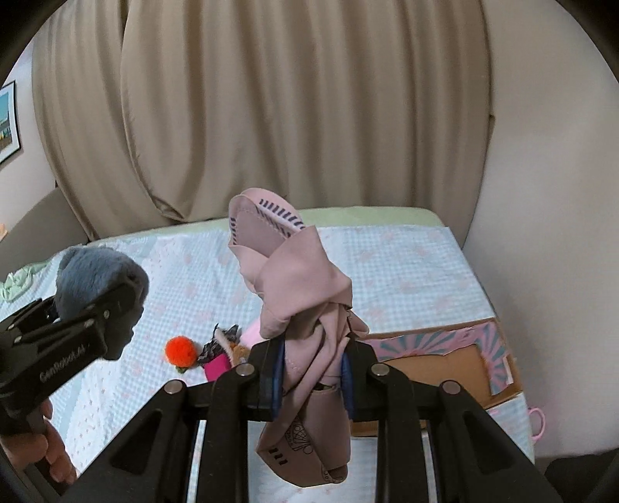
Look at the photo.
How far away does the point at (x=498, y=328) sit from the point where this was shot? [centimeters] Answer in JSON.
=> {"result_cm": 32.4}
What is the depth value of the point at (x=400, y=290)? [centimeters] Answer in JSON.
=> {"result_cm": 54.1}
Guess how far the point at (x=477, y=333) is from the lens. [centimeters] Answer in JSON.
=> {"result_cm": 37.2}
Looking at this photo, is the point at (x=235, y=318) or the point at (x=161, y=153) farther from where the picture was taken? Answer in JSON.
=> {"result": "point at (x=161, y=153)"}
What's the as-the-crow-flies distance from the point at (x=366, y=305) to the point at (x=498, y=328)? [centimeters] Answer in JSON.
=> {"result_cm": 29.4}
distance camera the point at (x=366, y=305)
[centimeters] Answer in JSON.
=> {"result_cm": 51.9}
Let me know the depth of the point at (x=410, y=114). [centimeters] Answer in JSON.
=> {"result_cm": 63.1}
